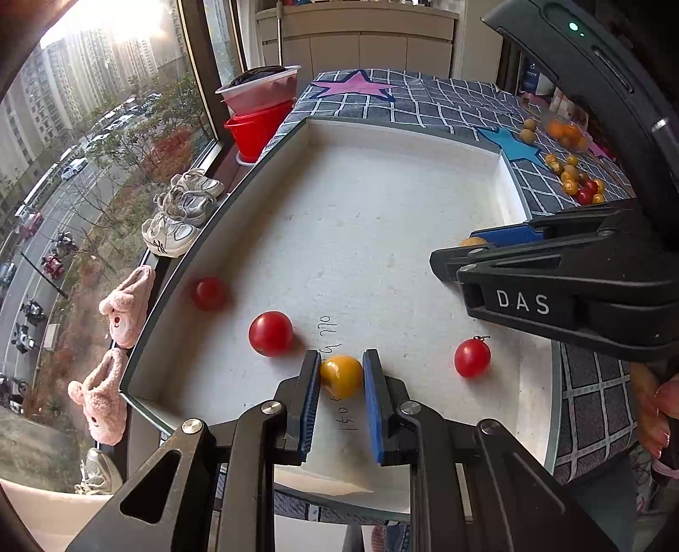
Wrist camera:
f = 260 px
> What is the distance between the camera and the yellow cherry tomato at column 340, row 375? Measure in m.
0.110 m
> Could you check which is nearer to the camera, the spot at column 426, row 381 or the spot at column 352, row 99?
the spot at column 426, row 381
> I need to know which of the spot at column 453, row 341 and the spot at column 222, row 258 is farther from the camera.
the spot at column 222, row 258
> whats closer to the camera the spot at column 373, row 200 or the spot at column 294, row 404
the spot at column 294, row 404
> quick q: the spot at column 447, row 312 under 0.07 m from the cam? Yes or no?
no
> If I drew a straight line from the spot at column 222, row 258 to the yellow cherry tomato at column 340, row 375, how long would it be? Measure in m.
0.113 m
